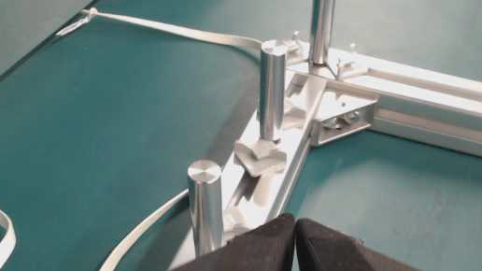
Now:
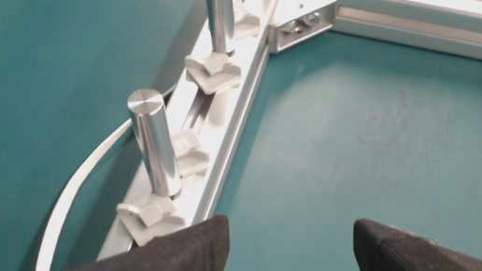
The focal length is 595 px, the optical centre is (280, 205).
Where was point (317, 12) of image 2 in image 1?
[357, 111]
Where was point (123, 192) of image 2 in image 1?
[166, 265]
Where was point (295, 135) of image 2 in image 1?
[333, 223]
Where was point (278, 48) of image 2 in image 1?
[319, 141]
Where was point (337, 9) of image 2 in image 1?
[376, 110]
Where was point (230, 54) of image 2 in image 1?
[276, 142]
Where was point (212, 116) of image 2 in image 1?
[257, 197]
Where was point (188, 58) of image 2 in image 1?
[237, 142]
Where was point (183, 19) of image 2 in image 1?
[230, 112]
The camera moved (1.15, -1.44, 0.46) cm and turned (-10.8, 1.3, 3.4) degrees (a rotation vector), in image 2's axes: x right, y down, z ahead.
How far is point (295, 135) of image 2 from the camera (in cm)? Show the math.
Match in image 1: (333, 223)
Lens distortion: small
Without the rotation = (333, 223) rotated by (10.8, -1.3, -3.4) degrees = (318, 107)
Parallax in y = 107 − 135 = -28 px
Pixels from centre = 107 − 205 = -98 px
Depth = (focal length × move down − pixels from centre × move ahead) ÷ parallax = (595 × (-1.44) − (-98) × 0.46) ÷ (-28) = (-856.8 − (-45.08)) ÷ (-28) = -811.72 ÷ (-28) = 29.0 cm
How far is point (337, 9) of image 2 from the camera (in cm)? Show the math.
Match in image 1: (376, 110)
Lens distortion: small
Without the rotation = (376, 110) rotated by (10.8, -1.3, -3.4) degrees = (357, -15)
Parallax in y = -15 − 9 = -24 px
Pixels from centre = -15 − 205 = -220 px
Depth = (focal length × move down − pixels from centre × move ahead) ÷ parallax = (595 × (-1.44) − (-220) × 0.46) ÷ (-24) = (-856.8 − (-101.2)) ÷ (-24) = -755.6 ÷ (-24) = 31.5 cm
